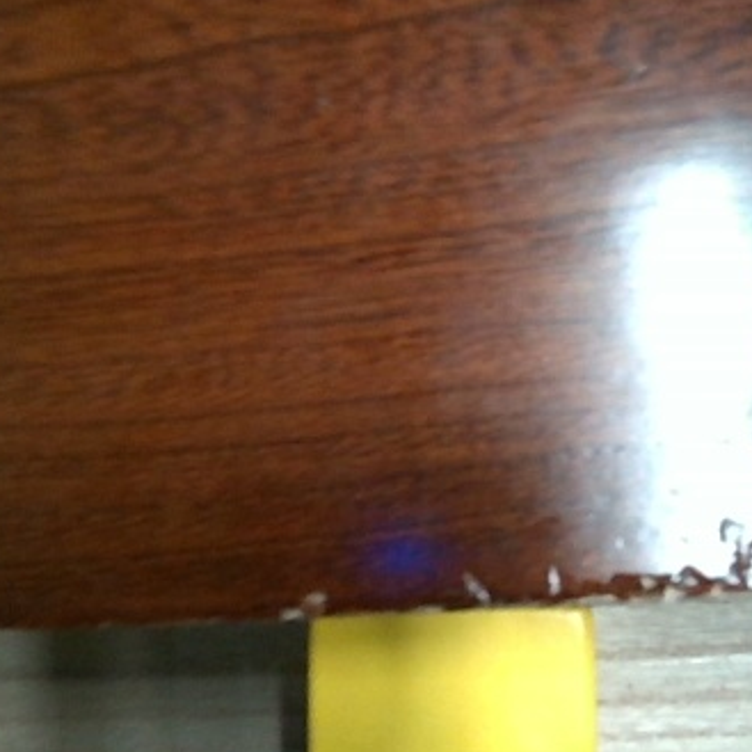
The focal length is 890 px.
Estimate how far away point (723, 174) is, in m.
0.11
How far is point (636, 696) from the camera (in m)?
0.20
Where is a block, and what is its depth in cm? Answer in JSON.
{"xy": [451, 746], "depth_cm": 15.5}
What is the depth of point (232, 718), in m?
0.20
